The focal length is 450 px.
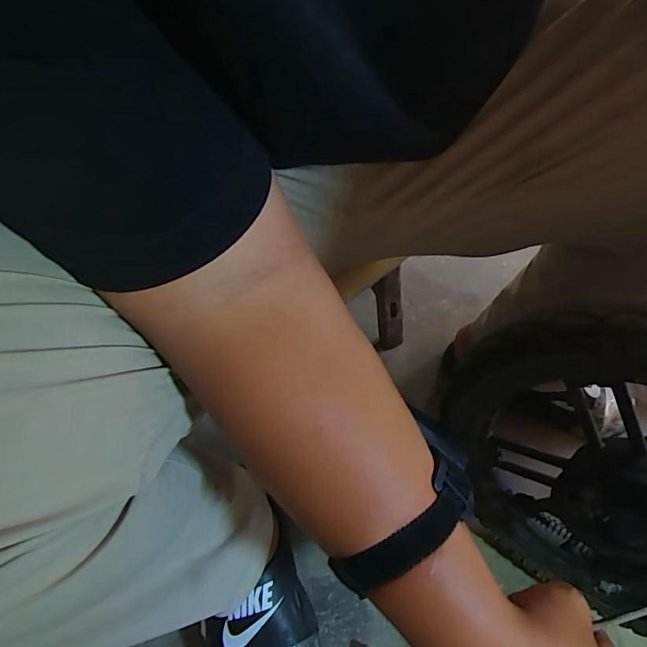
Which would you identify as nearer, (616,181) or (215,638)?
(616,181)

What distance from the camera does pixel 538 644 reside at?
0.210 metres

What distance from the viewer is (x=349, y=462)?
203mm

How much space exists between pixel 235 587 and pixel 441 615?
9.68 inches

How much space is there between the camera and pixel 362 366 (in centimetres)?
22.5

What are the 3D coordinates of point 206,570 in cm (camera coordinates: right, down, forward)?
(-9.1, 19.6, 34.5)

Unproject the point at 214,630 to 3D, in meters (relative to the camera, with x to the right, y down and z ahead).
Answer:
(-0.109, 0.310, 0.433)

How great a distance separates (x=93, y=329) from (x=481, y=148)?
282mm

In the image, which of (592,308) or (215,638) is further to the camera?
(215,638)

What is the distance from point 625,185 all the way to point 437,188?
133mm

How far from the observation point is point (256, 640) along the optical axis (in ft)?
1.411

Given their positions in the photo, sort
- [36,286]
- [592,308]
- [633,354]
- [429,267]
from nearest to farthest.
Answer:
[36,286]
[633,354]
[592,308]
[429,267]

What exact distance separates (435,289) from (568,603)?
0.596 meters

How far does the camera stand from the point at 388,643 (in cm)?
46.8

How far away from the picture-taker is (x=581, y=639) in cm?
22.9

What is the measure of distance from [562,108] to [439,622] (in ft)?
1.092

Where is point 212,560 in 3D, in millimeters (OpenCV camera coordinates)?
(-88, 192, 353)

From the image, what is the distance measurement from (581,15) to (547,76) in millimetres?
40

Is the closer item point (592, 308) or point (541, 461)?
point (592, 308)

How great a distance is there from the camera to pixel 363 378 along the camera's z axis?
0.719 feet

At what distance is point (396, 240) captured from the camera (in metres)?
0.381

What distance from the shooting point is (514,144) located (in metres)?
0.327

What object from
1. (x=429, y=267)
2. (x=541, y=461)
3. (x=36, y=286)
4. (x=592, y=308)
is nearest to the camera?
(x=36, y=286)
